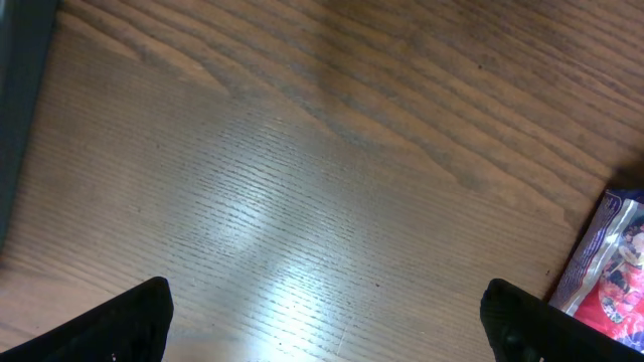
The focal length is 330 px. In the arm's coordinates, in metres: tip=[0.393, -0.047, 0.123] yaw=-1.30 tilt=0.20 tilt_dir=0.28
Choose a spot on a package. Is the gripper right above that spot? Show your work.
Package: pixel (598, 296)
Spot straight below the gripper: (323, 181)
Offset right in the picture ≈ 0.183 m
Offset up in the picture ≈ -0.070 m
Picture right, in the arm's axes = (cos(yaw), sin(yaw)) = (cos(-1.30), sin(-1.30)) = (0.267, -0.964)
Picture up, in the arm's axes = (-sin(yaw), cos(yaw)) = (0.964, 0.267)
Move = offset right × picture right + offset up × picture up = 0.183 × (0.267, -0.964) + (-0.070) × (0.964, 0.267) = (-0.019, -0.195) m
New position = tip + move = (0.393, -0.047) + (-0.019, -0.195) = (0.374, -0.242) m
Distance to move = √((-0.019)² + (-0.195)²) = 0.196 m
Lined up (within 0.02 m)? 0.196 ≥ 0.02, so no
